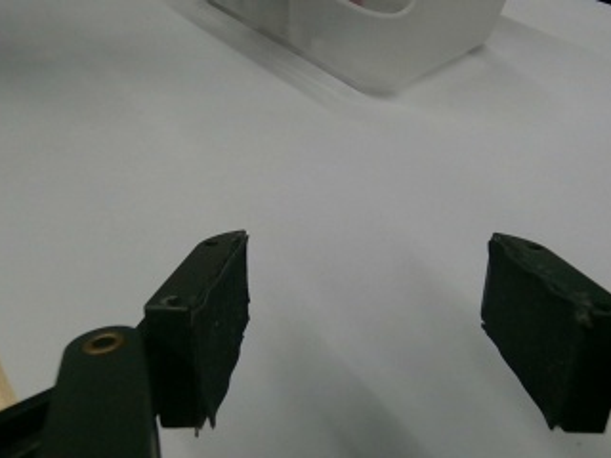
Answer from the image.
Estimate the camera's range to the white container at (380, 37).
22.2 centimeters.
Would point (140, 256) be farther from the viewpoint than point (314, 390)?
Yes.
Please estimate how far the white container at (380, 37) lies from point (331, 58).
4.5 centimeters.
what depth is point (81, 151) at
22.5 centimeters.
What's the range from the camera to point (304, 157)?
21.9 centimeters.
